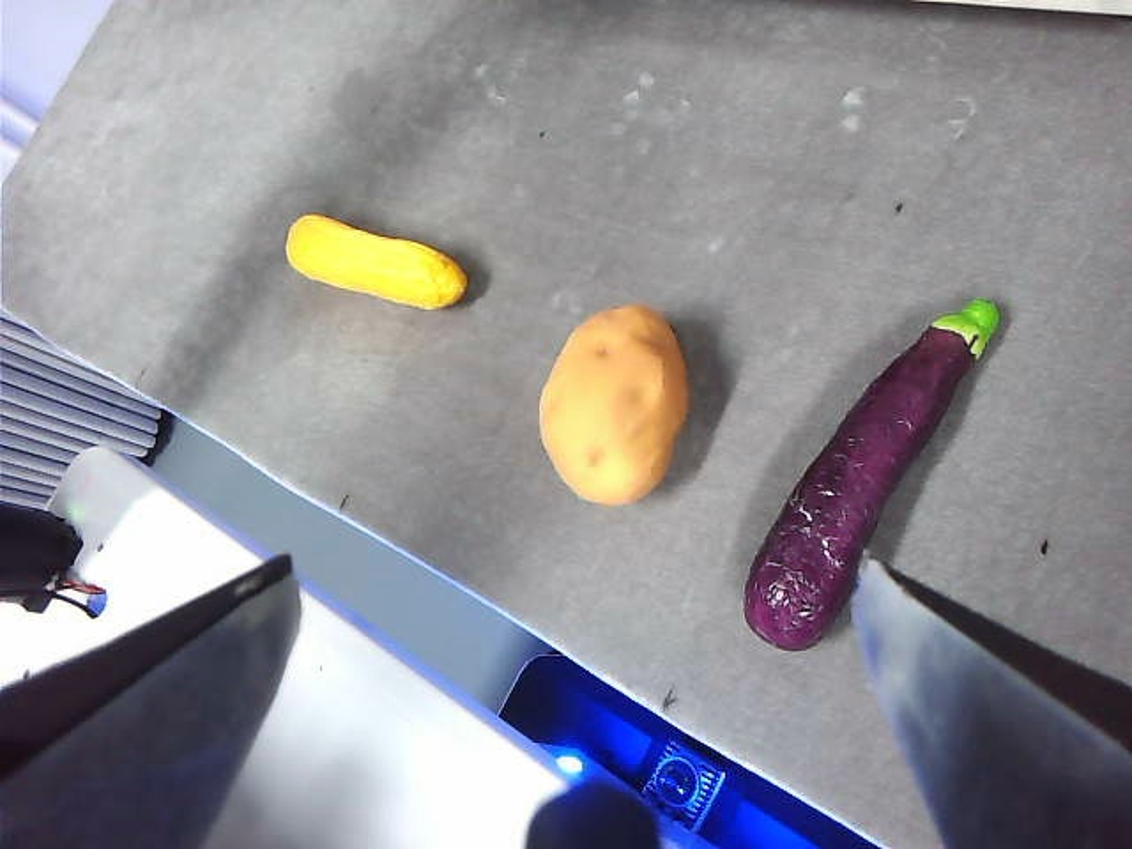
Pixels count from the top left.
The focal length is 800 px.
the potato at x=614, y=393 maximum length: 9 cm
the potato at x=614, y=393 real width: 6 cm
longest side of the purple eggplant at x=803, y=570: 15 cm
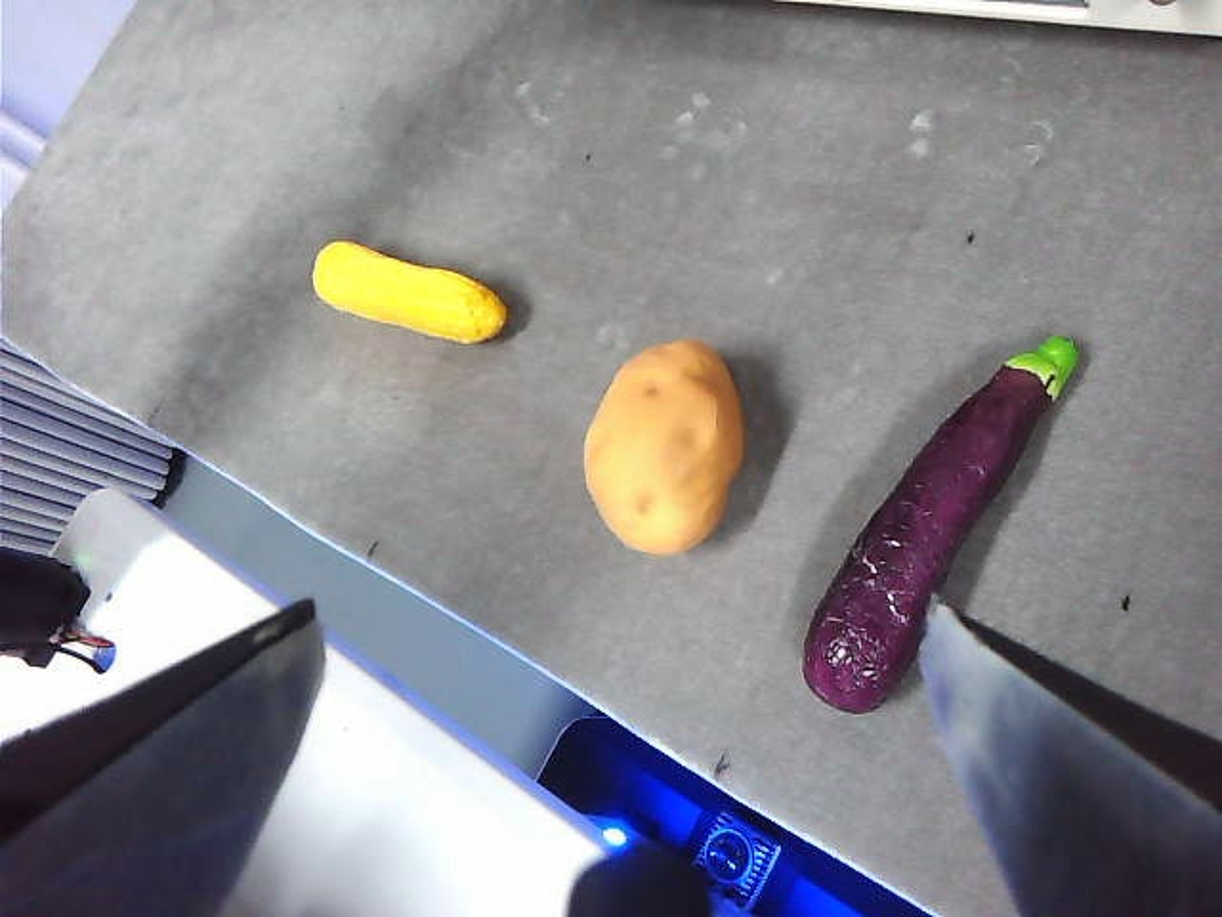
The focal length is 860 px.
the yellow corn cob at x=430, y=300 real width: 3 cm
